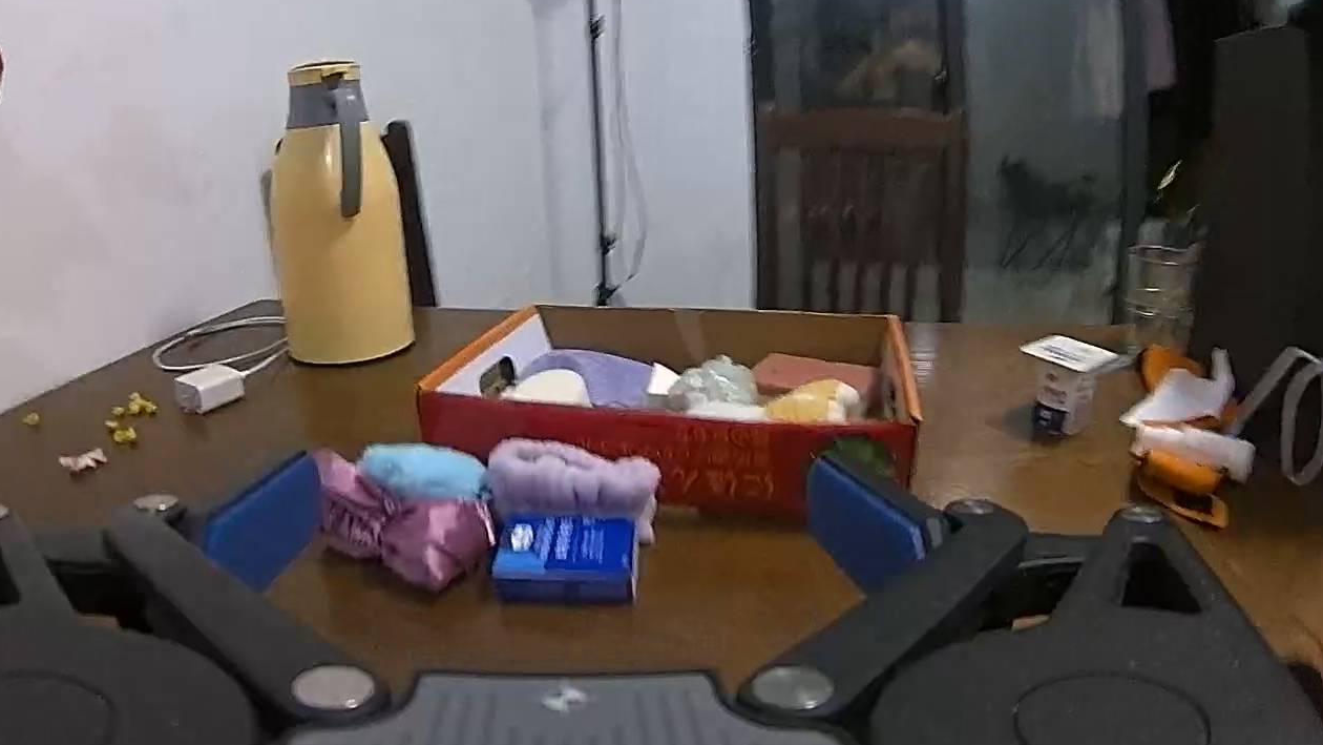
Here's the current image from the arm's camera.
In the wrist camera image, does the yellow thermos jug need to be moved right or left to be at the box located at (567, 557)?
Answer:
right
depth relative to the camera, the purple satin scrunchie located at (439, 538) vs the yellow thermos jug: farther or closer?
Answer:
closer
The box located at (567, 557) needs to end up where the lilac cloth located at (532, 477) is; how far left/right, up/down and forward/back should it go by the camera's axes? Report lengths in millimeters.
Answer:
20 millimetres to the left; 34 millimetres up; 40 millimetres forward
